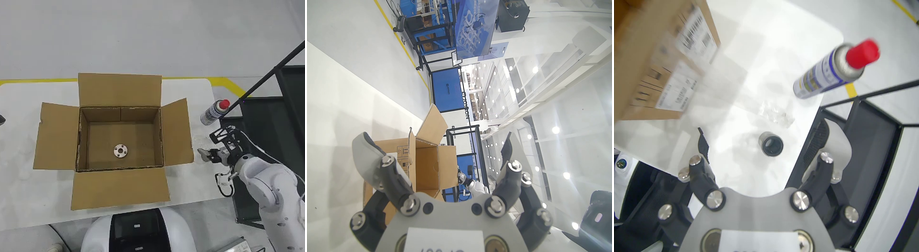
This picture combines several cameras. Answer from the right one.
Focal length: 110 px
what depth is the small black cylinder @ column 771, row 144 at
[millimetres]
Roughly 274 mm
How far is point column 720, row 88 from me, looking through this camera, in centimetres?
Roughly 30.7 cm
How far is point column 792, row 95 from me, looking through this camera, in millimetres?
Roughly 324 mm
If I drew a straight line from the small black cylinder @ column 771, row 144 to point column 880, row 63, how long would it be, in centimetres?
Roughly 158.3 cm
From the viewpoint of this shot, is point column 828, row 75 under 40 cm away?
Yes
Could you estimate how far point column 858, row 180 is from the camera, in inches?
Roughly 22.9 in
